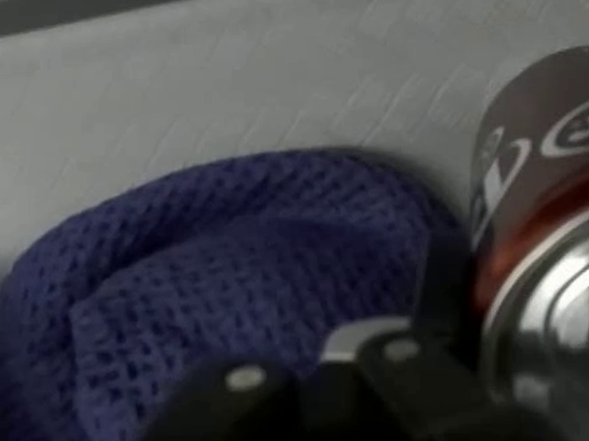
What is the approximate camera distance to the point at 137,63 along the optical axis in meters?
0.238

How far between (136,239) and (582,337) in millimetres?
122

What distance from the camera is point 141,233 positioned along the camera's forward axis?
0.228m

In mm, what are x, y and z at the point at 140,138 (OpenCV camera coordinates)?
(-36, -20, 244)

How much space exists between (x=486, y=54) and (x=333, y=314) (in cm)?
7.0

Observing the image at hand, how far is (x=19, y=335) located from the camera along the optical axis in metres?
0.234

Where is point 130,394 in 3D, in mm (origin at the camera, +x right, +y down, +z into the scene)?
(-30, 33, 196)

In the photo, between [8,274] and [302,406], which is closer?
[302,406]

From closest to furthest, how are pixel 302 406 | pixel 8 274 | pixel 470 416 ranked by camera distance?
pixel 470 416 → pixel 302 406 → pixel 8 274

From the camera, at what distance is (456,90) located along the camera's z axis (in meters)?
0.224

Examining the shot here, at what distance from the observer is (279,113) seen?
9.27 inches

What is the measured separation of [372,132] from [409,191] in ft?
0.065

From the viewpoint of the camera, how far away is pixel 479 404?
10.4 centimetres

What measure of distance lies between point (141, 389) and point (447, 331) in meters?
0.081

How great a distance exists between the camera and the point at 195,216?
0.228 metres

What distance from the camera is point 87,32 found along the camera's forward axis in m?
0.239

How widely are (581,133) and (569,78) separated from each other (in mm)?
34

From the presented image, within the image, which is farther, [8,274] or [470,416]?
[8,274]

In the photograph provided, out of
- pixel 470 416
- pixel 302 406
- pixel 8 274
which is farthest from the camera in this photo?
pixel 8 274

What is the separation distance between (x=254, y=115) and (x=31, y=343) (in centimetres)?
7.1

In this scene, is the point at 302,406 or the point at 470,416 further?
the point at 302,406

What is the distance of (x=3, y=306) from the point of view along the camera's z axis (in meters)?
0.239

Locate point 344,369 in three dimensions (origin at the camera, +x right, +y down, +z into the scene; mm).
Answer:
(7, 19, 125)
